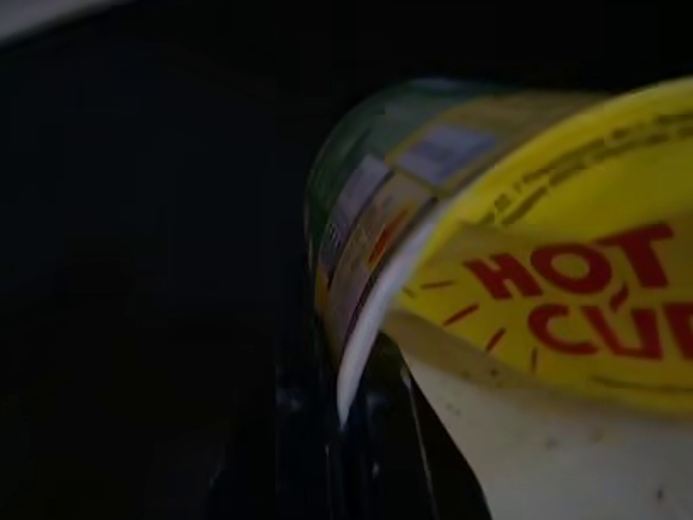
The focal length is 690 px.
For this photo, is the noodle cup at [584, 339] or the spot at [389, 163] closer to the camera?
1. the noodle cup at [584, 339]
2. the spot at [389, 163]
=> 2
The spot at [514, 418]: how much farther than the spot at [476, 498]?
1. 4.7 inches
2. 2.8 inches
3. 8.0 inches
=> 2
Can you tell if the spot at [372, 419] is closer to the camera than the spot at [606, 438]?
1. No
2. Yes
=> 2
